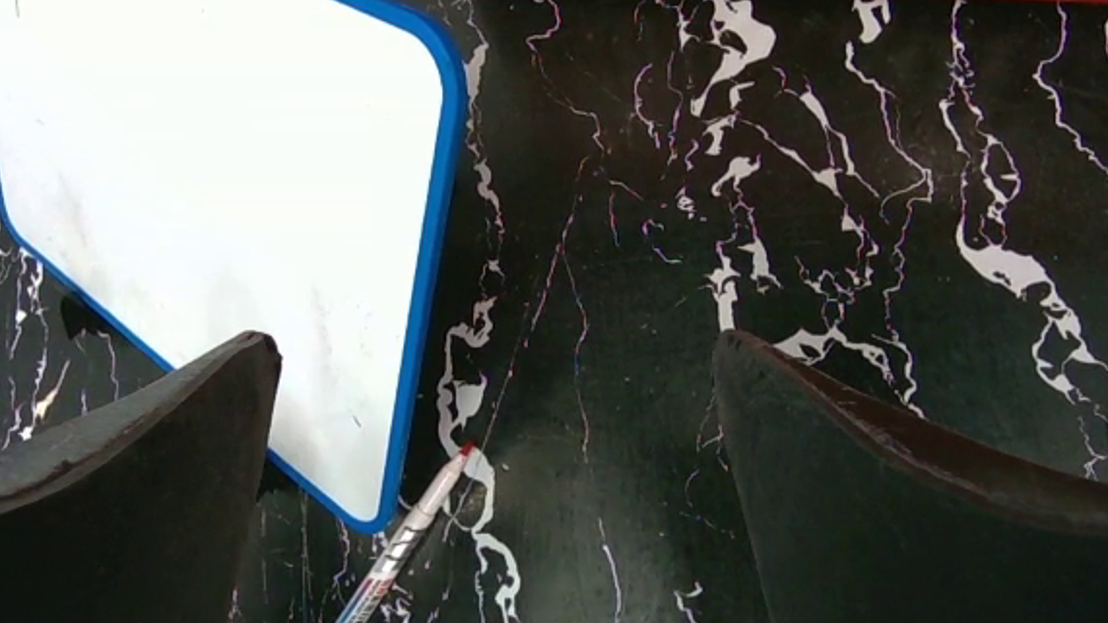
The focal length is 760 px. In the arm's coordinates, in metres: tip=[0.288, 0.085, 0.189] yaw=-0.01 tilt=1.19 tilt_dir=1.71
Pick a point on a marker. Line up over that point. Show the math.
Marker: pixel (391, 565)
Going straight down, the gripper lands at: (659, 420)
Offset right in the picture ≈ -0.115 m
Offset up in the picture ≈ -0.057 m
Picture right, in the arm's axes = (cos(yaw), sin(yaw)) = (cos(-0.01), sin(-0.01)) = (1.000, -0.010)
Picture up, in the arm's axes = (-sin(yaw), cos(yaw)) = (0.010, 1.000)
Move = offset right * picture right + offset up * picture up = -0.115 * (1.000, -0.010) + (-0.057) * (0.010, 1.000) = (-0.116, -0.056) m
New position = tip + move = (0.288, 0.085) + (-0.116, -0.056) = (0.172, 0.029) m
Length of the move = sqrt((-0.116)^2 + (-0.056)^2) = 0.129 m
Already lined up (within 0.02 m)? 0.129 >= 0.02, so no
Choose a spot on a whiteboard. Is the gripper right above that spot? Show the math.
Whiteboard: pixel (228, 125)
Going straight down, the gripper lands at: (659, 420)
Offset right in the picture ≈ -0.124 m
Offset up in the picture ≈ 0.098 m
Picture right, in the arm's axes = (cos(yaw), sin(yaw)) = (cos(-0.01), sin(-0.01)) = (1.000, -0.010)
Picture up, in the arm's axes = (-sin(yaw), cos(yaw)) = (0.010, 1.000)
Move = offset right * picture right + offset up * picture up = -0.124 * (1.000, -0.010) + 0.098 * (0.010, 1.000) = (-0.123, 0.099) m
New position = tip + move = (0.288, 0.085) + (-0.123, 0.099) = (0.165, 0.184) m
Length of the move = sqrt((-0.123)^2 + 0.099^2) = 0.158 m
Lined up (within 0.02 m)? 0.158 >= 0.02, so no
